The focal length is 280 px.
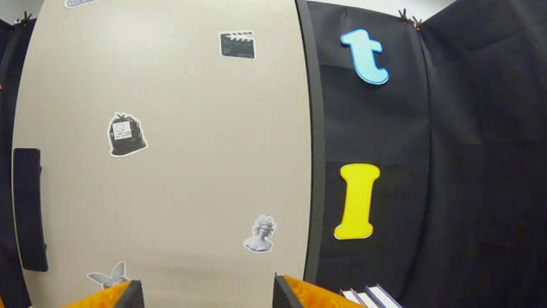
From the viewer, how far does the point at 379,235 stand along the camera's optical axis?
40.62 inches

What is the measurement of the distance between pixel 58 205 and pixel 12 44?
131.6 centimetres

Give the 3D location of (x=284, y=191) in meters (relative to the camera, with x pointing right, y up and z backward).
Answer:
(0.015, -0.053, -0.347)

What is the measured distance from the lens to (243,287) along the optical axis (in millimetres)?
326

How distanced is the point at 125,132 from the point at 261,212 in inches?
7.88

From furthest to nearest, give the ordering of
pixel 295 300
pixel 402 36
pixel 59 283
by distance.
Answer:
pixel 402 36, pixel 59 283, pixel 295 300

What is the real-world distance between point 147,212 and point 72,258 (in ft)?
0.42

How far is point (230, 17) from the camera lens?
34.2cm

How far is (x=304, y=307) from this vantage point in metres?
0.11

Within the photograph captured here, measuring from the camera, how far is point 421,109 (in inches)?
42.13

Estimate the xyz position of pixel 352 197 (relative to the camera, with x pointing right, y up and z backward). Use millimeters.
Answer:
(309, -184, -1025)

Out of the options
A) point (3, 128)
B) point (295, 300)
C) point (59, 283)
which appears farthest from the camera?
point (3, 128)

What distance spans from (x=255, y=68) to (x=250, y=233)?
9.44 inches

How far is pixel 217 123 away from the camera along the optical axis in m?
0.33

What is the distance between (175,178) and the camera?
12.01 inches

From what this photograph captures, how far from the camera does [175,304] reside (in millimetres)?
297

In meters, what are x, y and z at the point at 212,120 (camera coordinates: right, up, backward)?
(-0.072, 0.047, -0.324)

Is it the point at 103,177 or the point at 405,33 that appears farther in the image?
the point at 405,33

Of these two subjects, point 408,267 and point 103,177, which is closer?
point 103,177

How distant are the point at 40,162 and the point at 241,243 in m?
0.28

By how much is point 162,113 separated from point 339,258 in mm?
974

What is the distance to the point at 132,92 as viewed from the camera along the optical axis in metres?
0.29

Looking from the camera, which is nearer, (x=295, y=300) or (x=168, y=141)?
(x=295, y=300)
